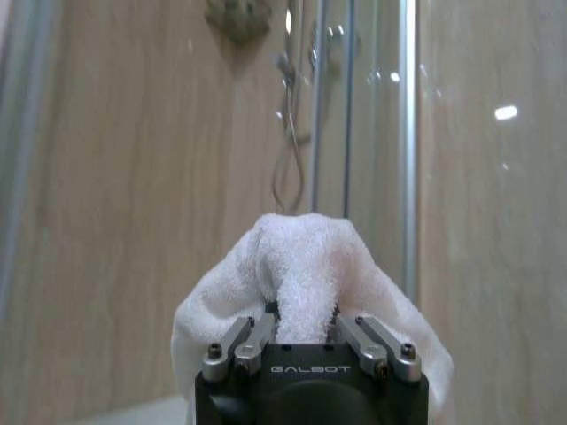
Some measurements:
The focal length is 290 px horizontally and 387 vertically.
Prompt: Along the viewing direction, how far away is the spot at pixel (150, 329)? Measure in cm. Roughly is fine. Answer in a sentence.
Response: I'd estimate 99 cm.

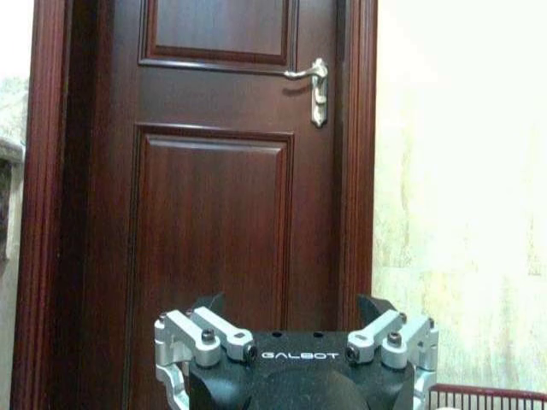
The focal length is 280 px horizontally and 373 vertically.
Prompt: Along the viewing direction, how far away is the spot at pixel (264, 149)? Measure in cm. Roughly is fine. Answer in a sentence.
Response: I'd estimate 79 cm.

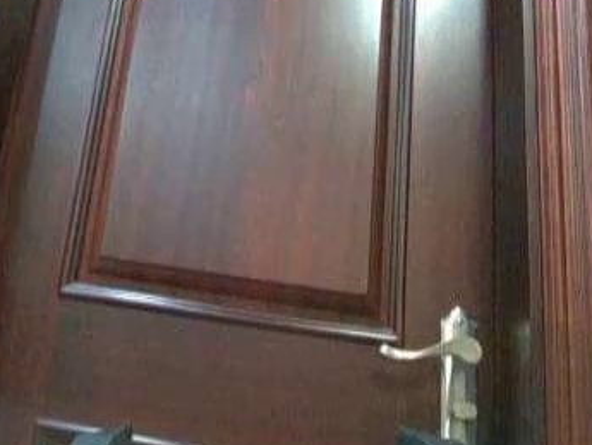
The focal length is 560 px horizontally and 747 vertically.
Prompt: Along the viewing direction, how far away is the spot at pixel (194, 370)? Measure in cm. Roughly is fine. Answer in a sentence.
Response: I'd estimate 69 cm.

